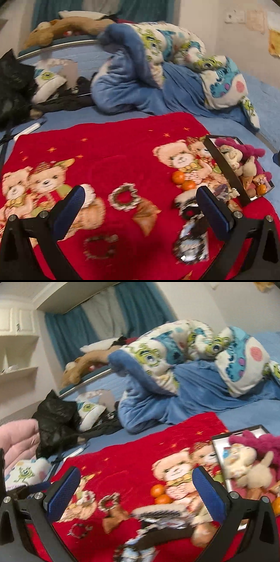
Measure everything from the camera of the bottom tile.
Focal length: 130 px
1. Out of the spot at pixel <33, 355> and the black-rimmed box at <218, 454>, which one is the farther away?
The spot at pixel <33, 355>.
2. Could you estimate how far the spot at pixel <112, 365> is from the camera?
Approximately 82.4 cm.
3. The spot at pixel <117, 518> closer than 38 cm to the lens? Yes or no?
Yes.
